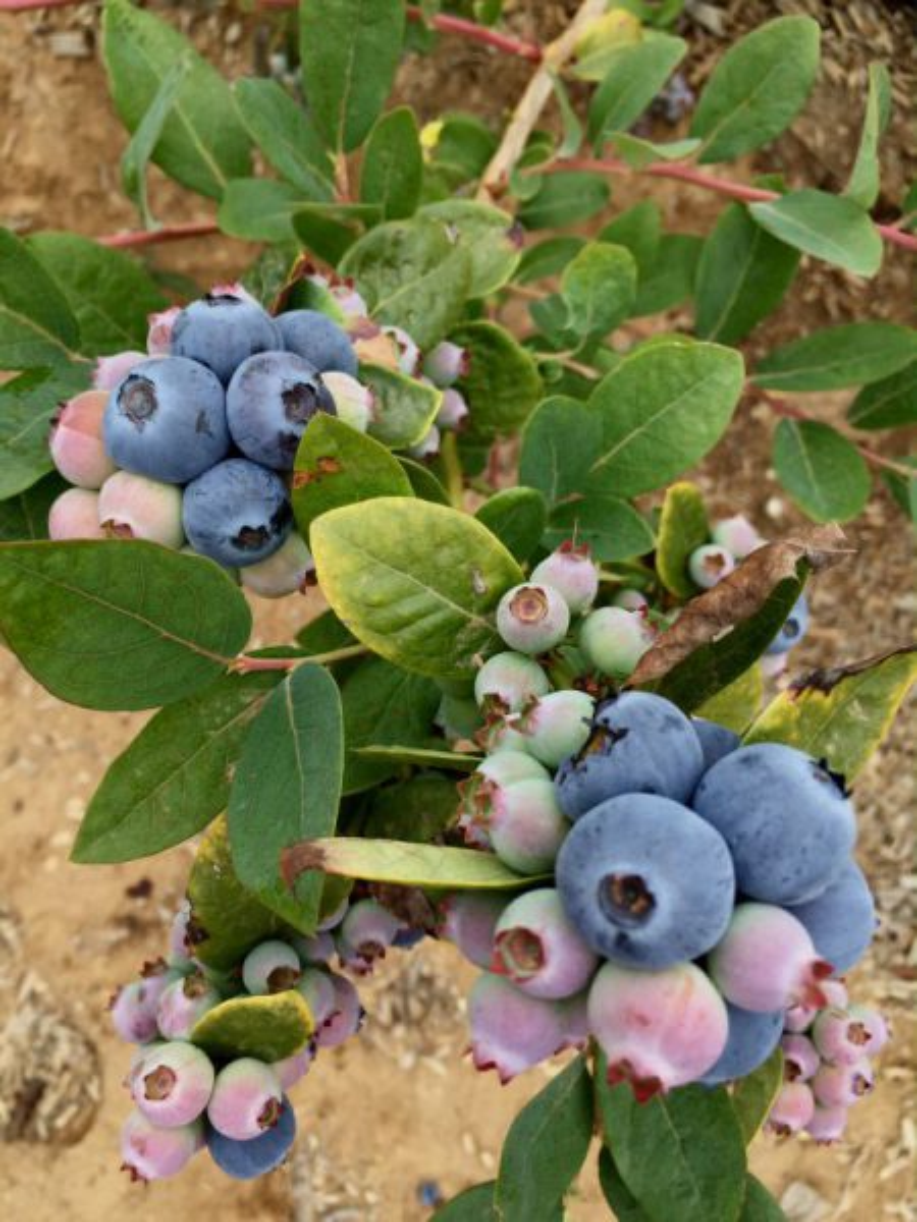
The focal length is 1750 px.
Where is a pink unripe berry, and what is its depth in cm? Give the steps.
Position in the image: (657, 1025)
Endpoints: (589, 1001), (722, 1049)
Apparent size = sqrt((722 - 589)^2 + (1049 - 1001)^2) = 141 px
Physical size ≈ 1.3 cm
Depth = focal length * physical size / apparent size = 1750 * 1.3 / 141 = 16.1 cm
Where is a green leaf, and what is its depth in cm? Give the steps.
Position in the image: (288, 789)
Endpoints: (270, 907), (308, 664)
Apparent size = sqrt((308 - 270)^2 + (907 - 664)^2) = 246 px
Physical size ≈ 3.0 cm
Depth = focal length * physical size / apparent size = 1750 * 3.0 / 246 = 21.3 cm
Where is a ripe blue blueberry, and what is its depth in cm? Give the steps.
Position in the image: (646, 880)
Endpoints: (573, 827), (722, 935)
Apparent size = sqrt((722 - 573)^2 + (935 - 827)^2) = 184 px
Physical size ≈ 1.7 cm
Depth = focal length * physical size / apparent size = 1750 * 1.7 / 184 = 16.2 cm
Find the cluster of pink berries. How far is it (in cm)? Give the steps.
Position in the image: (239, 1082)
Endpoints: (123, 1159), (373, 901)
Apparent size = sqrt((373 - 123)^2 + (1159 - 901)^2) = 359 px
Physical size ≈ 4.6 cm
Depth = focal length * physical size / apparent size = 1750 * 4.6 / 359 = 22.4 cm
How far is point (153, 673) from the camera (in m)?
0.22
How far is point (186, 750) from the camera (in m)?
0.23
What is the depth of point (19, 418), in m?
0.23
